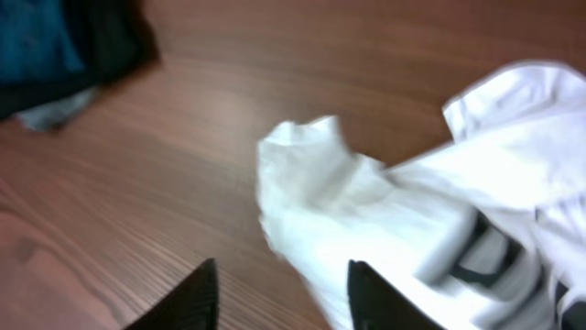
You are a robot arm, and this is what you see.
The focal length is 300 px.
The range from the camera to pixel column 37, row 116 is 19 inches.
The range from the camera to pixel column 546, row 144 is 11 inches.
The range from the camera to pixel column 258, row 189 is 15 inches.
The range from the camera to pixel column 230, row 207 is 15 inches.
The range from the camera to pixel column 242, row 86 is 17 inches.
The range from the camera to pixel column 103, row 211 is 18 inches.
